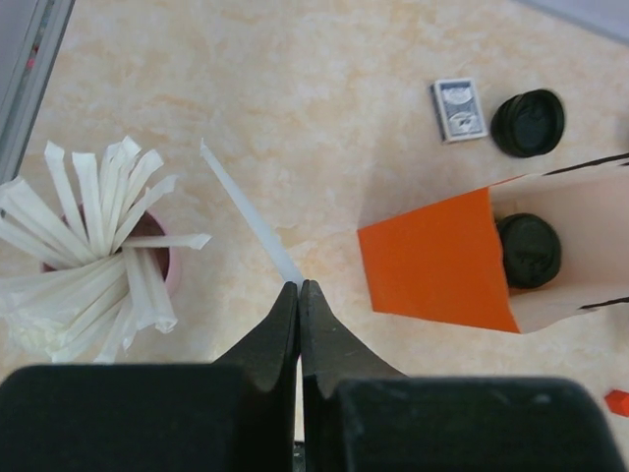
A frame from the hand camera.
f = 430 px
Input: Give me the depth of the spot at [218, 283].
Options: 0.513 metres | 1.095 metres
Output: 0.513 metres
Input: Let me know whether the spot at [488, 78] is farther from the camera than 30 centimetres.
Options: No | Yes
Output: Yes
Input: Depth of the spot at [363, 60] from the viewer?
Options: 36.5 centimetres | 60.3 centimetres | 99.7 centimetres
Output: 60.3 centimetres
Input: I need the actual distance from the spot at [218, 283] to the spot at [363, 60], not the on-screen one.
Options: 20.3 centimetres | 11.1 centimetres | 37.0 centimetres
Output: 37.0 centimetres
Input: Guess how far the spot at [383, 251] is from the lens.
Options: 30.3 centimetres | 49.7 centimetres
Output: 49.7 centimetres
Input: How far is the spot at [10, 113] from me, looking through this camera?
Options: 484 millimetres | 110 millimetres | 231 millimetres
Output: 484 millimetres
